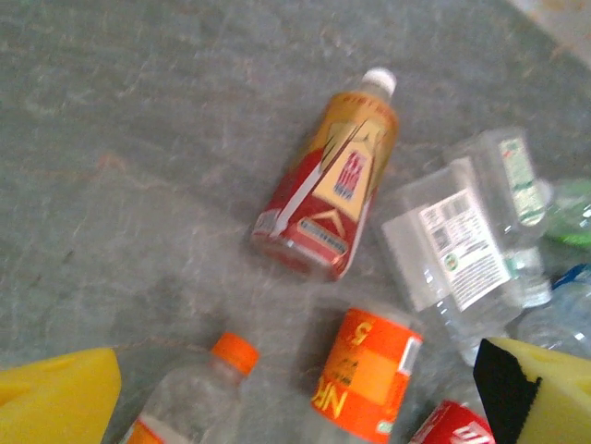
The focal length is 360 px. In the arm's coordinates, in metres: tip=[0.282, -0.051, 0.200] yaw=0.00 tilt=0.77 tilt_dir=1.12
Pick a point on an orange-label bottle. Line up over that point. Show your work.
Orange-label bottle: pixel (366, 375)
Going straight down, the gripper lands at: (198, 324)
Gap right in the picture ≈ 0.102 m
Gap up in the picture ≈ -0.032 m
Picture right, in the arm's axes = (cos(yaw), sin(yaw)) = (cos(0.00), sin(0.00)) = (1.000, 0.000)
Picture up, in the arm's axes = (-sin(yaw), cos(yaw)) = (0.000, 1.000)
Move = gap right · picture right + gap up · picture up = 0.102 · (1.000, 0.000) + (-0.032) · (0.000, 1.000) = (0.102, -0.032) m
New position = tip + move = (0.282, -0.051) + (0.102, -0.032) = (0.384, -0.083) m
Length of the move = √(0.102² + (-0.032)²) = 0.107 m
Lined up before the move (within 0.02 m)? 0.107 ≥ 0.02, so no
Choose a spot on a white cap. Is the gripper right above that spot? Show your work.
White cap: pixel (382, 78)
Going straight down, the gripper lands at: (198, 324)
Gap right in the picture ≈ 0.135 m
Gap up in the picture ≈ 0.199 m
Picture right, in the arm's axes = (cos(yaw), sin(yaw)) = (cos(0.00), sin(0.00)) = (1.000, 0.000)
Picture up, in the arm's axes = (-sin(yaw), cos(yaw)) = (0.000, 1.000)
Move = gap right · picture right + gap up · picture up = 0.135 · (1.000, 0.000) + 0.199 · (0.000, 1.000) = (0.135, 0.199) m
New position = tip + move = (0.282, -0.051) + (0.135, 0.199) = (0.417, 0.148) m
Length of the move = √(0.135² + 0.199²) = 0.240 m
Lined up (within 0.02 m)? 0.240 ≥ 0.02, so no
